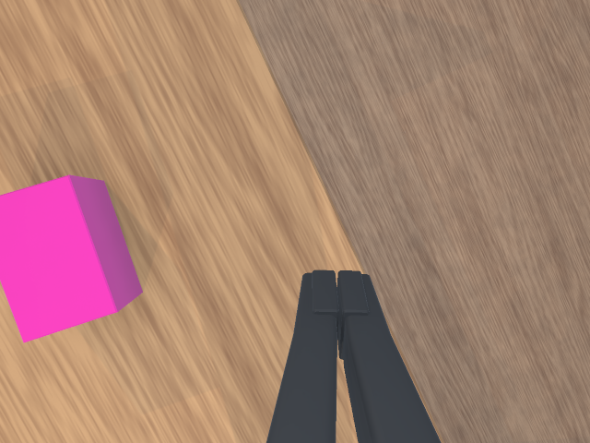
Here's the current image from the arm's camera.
From the lens, the block is about twenty-one centimetres away.
Straight-line range from the fingertips to the spot at pixel (65, 241): sixteen centimetres.
The axial distance from the jaws to the spot at pixel (203, 253) is twelve centimetres.
The lateral offset of the block from the gripper fingertips is fourteen centimetres to the left.
The left-right offset of the spot at pixel (167, 202) with respect to the end effector is ten centimetres to the left.
Relative to the jaws, the side-to-side position of the spot at pixel (203, 253) is eight centimetres to the left.
